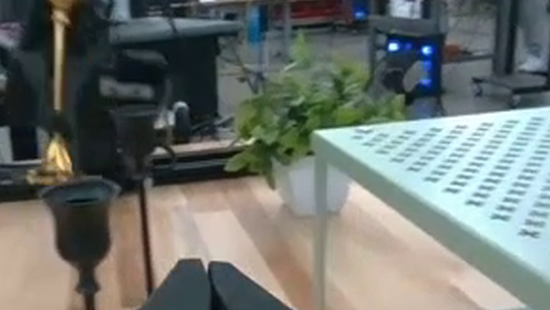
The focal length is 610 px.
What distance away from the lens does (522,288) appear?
0.21 m

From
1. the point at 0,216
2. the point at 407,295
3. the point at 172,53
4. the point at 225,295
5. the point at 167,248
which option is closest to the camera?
the point at 225,295

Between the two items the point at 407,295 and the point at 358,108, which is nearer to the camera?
the point at 407,295

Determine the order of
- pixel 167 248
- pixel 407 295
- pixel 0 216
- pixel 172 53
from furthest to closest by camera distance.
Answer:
pixel 172 53 > pixel 0 216 > pixel 167 248 > pixel 407 295

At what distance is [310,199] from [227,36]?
0.75 metres

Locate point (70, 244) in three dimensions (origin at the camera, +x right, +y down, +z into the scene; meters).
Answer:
(-0.082, 0.036, 0.237)

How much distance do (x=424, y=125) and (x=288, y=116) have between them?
23.2 centimetres

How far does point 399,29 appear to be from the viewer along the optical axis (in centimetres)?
442.2

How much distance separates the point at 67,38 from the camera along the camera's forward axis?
1.538ft

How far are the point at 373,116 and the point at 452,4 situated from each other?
15.255 ft

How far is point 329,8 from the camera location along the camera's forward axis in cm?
473.1

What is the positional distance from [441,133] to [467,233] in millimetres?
144

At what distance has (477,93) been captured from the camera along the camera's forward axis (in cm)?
483.0

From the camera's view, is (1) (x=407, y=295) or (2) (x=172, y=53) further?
(2) (x=172, y=53)

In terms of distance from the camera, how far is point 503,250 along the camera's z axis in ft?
0.73

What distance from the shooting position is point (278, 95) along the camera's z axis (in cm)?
62.5

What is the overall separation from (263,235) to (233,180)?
0.18m

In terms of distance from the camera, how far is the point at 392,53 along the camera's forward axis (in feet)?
13.67

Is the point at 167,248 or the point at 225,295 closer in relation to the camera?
the point at 225,295

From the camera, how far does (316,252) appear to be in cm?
41.1

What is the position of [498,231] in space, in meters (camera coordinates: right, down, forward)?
(0.076, 0.027, 0.236)

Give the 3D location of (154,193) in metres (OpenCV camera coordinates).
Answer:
(-0.148, 0.047, 0.742)

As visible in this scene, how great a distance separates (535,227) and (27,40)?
38.4cm
